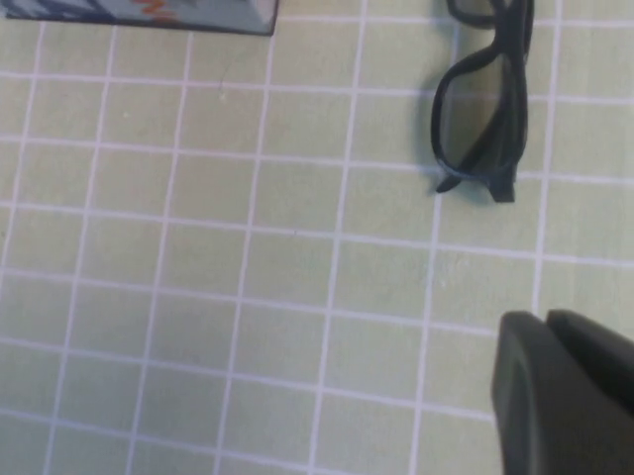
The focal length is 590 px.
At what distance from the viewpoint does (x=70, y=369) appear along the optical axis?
329 millimetres

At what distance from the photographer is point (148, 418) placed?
0.316 metres

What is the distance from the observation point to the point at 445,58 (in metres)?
0.310

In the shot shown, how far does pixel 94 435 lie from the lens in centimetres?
32.1

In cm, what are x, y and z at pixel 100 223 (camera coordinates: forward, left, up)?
(33.6, 11.7, 1.2)

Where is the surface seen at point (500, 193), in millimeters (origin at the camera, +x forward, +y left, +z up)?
(289, -93, 25)

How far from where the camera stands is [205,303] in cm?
31.8

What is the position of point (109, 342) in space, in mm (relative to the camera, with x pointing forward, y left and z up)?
(326, 108, -54)

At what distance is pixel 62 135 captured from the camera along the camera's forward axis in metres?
0.348

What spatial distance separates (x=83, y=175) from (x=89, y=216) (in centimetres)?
2.4

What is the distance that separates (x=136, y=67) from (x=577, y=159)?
9.53 inches

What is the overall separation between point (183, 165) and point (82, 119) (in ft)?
0.227

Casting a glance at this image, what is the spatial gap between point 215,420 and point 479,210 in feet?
0.563

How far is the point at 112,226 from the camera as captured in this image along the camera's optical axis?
0.335 meters

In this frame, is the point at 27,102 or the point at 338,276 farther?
the point at 27,102

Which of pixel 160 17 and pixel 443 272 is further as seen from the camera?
pixel 160 17

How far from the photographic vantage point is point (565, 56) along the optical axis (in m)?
0.298

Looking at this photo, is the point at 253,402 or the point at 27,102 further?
the point at 27,102

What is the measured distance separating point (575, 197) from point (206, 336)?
7.77 inches

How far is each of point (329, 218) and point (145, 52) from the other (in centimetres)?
14.6

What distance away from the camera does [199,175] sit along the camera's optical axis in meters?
0.328
